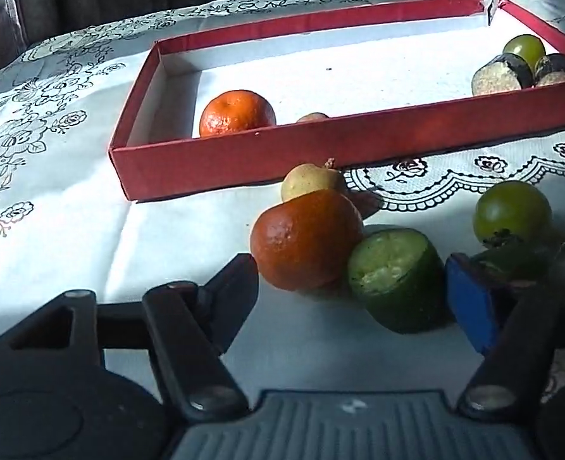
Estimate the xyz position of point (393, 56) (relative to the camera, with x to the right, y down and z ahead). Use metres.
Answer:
(0.090, -0.141, 0.362)

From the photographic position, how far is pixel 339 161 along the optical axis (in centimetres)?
25.1

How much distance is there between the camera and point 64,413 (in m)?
0.060

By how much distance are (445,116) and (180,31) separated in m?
0.371

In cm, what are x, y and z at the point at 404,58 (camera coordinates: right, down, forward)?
(9.8, -13.8, 35.7)

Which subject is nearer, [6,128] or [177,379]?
[177,379]

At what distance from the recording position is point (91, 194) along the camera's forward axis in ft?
0.891

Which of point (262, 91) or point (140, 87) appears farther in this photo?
point (262, 91)

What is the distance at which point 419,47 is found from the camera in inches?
14.57

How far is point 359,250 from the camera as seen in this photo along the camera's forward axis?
16.9 cm

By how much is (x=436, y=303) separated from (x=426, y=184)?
95 mm

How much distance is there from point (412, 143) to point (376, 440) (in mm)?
214

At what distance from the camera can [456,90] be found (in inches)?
12.17

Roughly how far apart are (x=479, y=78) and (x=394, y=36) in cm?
14.6

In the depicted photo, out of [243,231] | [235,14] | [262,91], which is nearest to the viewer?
[243,231]

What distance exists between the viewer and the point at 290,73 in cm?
35.8

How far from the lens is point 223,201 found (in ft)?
0.821
